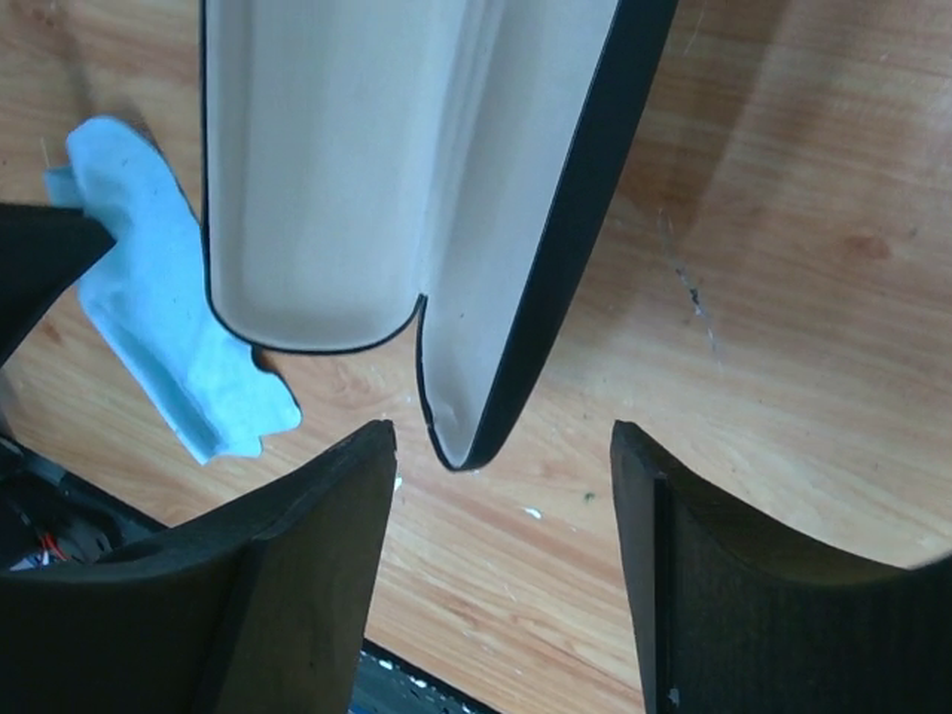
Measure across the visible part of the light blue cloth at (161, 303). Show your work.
Actual span ≈ 14.9 cm
Edge pixels: (71, 135), (243, 455)
Apparent span = √((243 − 71)² + (455 − 135)²) = 363 px
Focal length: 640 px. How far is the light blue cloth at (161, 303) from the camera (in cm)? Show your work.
Distance from the camera = focal length × actual span ÷ apparent span = 640 × 14.9 ÷ 363 = 26.3 cm
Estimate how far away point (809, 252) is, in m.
0.15
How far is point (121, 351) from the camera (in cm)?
28.5
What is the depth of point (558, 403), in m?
0.20
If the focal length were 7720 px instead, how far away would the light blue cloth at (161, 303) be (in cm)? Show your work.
Distance from the camera = focal length × actual span ÷ apparent span = 7720 × 14.9 ÷ 363 = 316.9 cm
